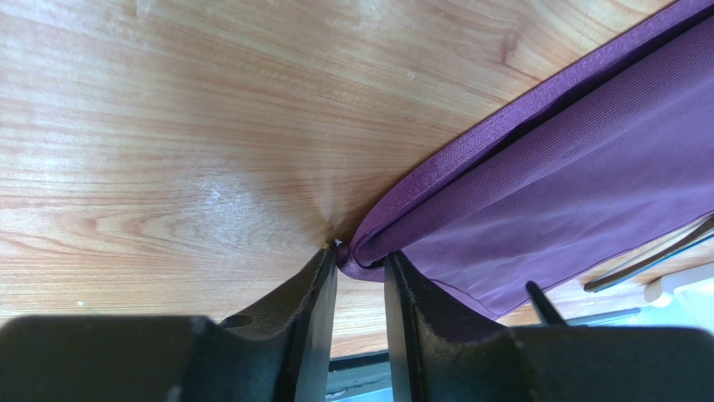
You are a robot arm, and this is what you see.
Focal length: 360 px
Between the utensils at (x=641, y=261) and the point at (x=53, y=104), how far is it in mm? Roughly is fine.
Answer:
Around 433 millimetres
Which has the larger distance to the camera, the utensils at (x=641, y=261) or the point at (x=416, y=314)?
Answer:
The utensils at (x=641, y=261)
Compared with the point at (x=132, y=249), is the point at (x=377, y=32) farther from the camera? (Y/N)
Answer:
N
